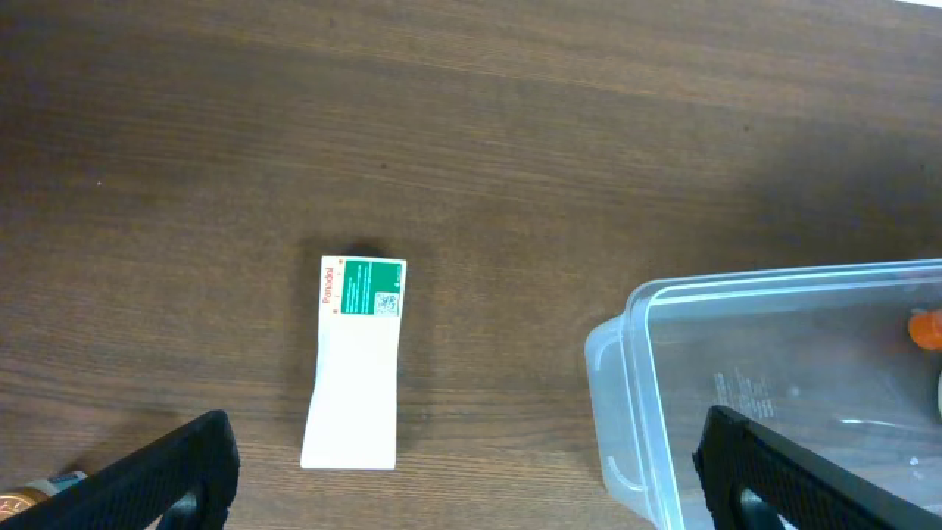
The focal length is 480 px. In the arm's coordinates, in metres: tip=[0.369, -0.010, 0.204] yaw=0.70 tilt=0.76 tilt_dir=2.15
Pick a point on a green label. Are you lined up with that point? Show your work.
Green label: pixel (371, 277)
Going straight down, the gripper lands at: (429, 420)
Error right in the image ≈ -0.038 m
Error up in the image ≈ 0.082 m
Image right, in the arm's axes = (cos(yaw), sin(yaw)) = (cos(0.70), sin(0.70)) = (0.765, 0.644)
Image up, in the arm's axes = (-sin(yaw), cos(yaw)) = (-0.644, 0.765)
Move = error right × image right + error up × image up = -0.038 × (0.765, 0.644) + 0.082 × (-0.644, 0.765) = (-0.082, 0.038) m
Target = tip + move = (0.369, -0.010) + (-0.082, 0.038) = (0.287, 0.028) m
Length of the move = √((-0.082)² + 0.038²) = 0.090 m
Lined up (within 0.02 m)? 0.090 ≥ 0.02, so no
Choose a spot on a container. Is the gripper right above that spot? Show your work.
Container: pixel (780, 345)
Going straight down, the gripper lands at: (429, 420)
Error right in the image ≈ 0.251 m
Error up in the image ≈ 0.054 m
Image right, in the arm's axes = (cos(yaw), sin(yaw)) = (cos(0.70), sin(0.70)) = (0.765, 0.644)
Image up, in the arm's axes = (-sin(yaw), cos(yaw)) = (-0.644, 0.765)
Move = error right × image right + error up × image up = 0.251 × (0.765, 0.644) + 0.054 × (-0.644, 0.765) = (0.157, 0.203) m
Target = tip + move = (0.369, -0.010) + (0.157, 0.203) = (0.526, 0.193) m
Length of the move = √(0.157² + 0.203²) = 0.257 m
Lined up (within 0.02 m)? 0.257 ≥ 0.02, so no
